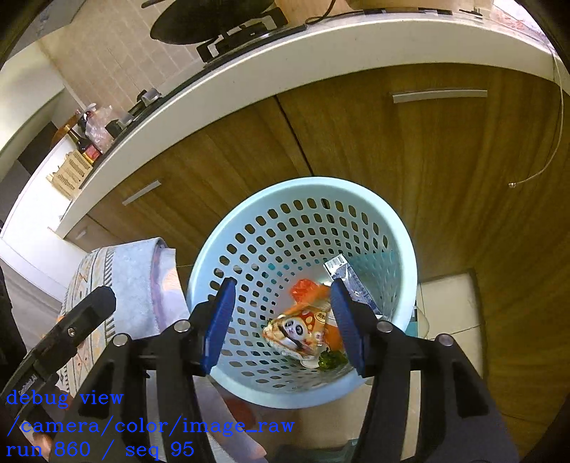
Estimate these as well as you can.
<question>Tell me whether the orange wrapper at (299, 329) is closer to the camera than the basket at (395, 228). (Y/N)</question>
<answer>N</answer>
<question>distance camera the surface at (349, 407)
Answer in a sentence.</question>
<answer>I'd say 52.7 cm.</answer>
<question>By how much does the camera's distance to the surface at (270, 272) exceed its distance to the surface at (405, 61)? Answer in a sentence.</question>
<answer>The surface at (270, 272) sits 24.7 cm further back.</answer>
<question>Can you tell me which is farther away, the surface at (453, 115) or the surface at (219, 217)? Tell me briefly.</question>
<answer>the surface at (219, 217)</answer>
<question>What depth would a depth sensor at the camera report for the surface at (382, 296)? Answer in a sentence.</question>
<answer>I'd say 30.4 cm.</answer>
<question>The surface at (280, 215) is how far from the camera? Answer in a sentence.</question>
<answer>Its depth is about 32.8 cm.</answer>
